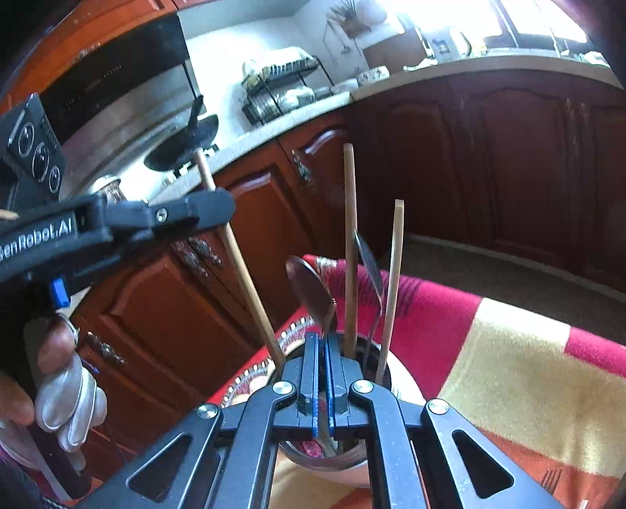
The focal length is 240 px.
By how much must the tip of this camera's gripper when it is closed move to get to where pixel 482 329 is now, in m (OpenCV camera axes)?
(0.143, 0.008, 0.040)

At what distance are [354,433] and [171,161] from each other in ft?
3.021

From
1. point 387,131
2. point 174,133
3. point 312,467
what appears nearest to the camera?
point 312,467

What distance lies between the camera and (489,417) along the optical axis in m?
0.140

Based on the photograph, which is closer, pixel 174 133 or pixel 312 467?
pixel 312 467

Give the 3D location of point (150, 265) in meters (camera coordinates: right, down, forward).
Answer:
(-0.450, -0.037, 0.551)

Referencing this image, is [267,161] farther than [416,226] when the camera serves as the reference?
No

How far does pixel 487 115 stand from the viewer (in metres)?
0.450

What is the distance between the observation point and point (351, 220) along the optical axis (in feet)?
0.408

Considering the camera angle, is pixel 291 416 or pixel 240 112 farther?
pixel 240 112

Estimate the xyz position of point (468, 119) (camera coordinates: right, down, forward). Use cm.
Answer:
(47.2, -48.9, 51.0)

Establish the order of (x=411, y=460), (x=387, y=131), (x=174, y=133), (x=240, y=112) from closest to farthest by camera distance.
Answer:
(x=411, y=460) → (x=174, y=133) → (x=387, y=131) → (x=240, y=112)

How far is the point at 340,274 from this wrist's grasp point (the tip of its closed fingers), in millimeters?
200

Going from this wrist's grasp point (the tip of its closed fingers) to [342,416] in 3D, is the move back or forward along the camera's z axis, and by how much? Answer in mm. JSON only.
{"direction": "back", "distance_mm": 60}

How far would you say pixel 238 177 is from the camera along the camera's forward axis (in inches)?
24.81

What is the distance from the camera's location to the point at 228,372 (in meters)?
0.771

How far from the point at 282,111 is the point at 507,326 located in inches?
46.81

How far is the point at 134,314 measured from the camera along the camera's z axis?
54.6 centimetres

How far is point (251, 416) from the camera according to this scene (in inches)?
2.56

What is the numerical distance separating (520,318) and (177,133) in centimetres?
91.1

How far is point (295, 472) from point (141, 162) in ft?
4.110

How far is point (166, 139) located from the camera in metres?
0.585

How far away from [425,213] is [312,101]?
2.637 feet

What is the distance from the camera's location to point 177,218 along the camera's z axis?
3.66 inches

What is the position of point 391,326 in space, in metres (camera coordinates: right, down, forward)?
(0.036, 0.022, 0.108)

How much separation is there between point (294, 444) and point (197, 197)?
13.6 cm

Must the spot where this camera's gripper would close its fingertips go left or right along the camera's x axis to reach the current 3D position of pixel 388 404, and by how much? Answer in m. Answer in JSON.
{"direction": "right", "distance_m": 0.023}
